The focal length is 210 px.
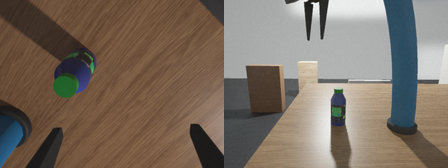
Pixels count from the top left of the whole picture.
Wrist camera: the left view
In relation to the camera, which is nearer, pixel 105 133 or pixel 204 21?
pixel 204 21

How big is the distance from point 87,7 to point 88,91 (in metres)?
0.152

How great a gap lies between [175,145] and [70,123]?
0.227 meters

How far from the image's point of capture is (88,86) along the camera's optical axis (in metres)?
0.403

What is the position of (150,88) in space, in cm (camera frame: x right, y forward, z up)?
(7.3, 39.7, -0.8)

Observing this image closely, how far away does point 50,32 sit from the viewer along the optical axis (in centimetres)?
37.0

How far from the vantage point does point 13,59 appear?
1.284ft

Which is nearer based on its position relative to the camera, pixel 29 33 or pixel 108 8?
pixel 108 8

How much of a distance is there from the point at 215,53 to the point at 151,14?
0.136 metres

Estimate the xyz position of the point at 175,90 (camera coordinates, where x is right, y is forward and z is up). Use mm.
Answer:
(123, 396, -13)

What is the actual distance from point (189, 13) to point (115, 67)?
15.8 centimetres

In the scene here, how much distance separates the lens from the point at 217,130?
0.423m

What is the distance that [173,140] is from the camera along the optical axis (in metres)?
0.438

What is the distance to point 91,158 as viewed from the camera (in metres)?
0.465

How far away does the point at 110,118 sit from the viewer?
0.425 m

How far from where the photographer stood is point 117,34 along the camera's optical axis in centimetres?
36.4
